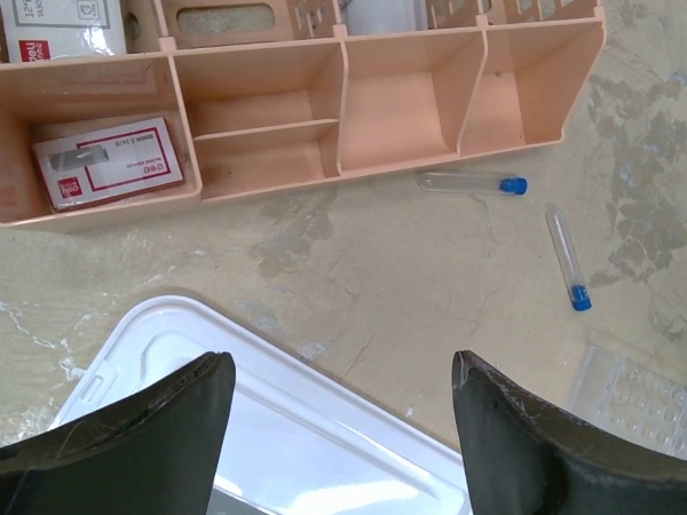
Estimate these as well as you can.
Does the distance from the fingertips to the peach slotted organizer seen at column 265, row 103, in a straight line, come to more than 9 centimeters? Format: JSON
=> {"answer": true}
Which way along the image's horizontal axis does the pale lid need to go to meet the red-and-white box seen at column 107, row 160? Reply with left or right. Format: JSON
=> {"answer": "left"}
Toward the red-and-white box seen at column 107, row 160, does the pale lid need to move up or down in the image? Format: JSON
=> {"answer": "up"}
